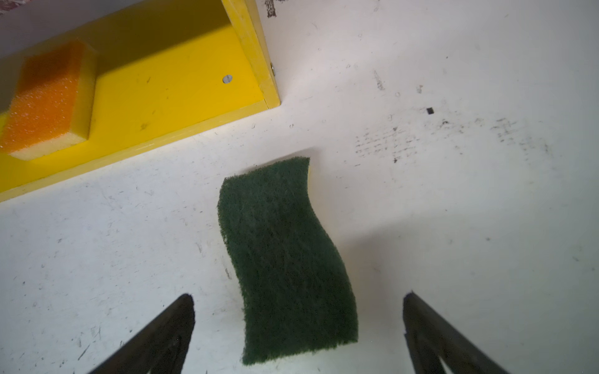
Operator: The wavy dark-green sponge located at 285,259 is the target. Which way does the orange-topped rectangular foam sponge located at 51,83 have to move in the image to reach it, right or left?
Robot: right
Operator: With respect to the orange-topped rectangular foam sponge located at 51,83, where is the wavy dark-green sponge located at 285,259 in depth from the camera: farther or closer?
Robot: closer
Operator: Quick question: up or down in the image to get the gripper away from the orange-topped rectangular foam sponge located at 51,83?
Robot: down
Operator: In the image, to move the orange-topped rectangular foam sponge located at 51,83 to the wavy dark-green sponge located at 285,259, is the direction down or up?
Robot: down
